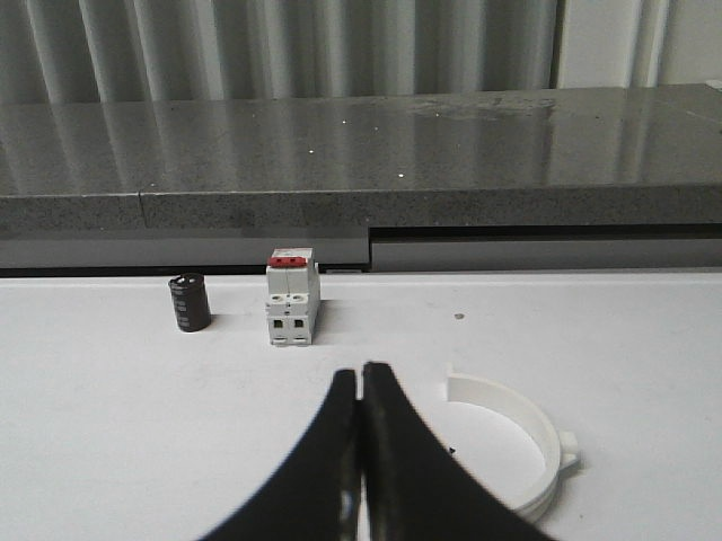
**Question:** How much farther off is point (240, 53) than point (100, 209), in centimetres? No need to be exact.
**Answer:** 47

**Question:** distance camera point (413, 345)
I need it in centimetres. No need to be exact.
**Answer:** 47

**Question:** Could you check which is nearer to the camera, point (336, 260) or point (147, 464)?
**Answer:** point (147, 464)

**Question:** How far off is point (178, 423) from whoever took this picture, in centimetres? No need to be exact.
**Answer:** 39

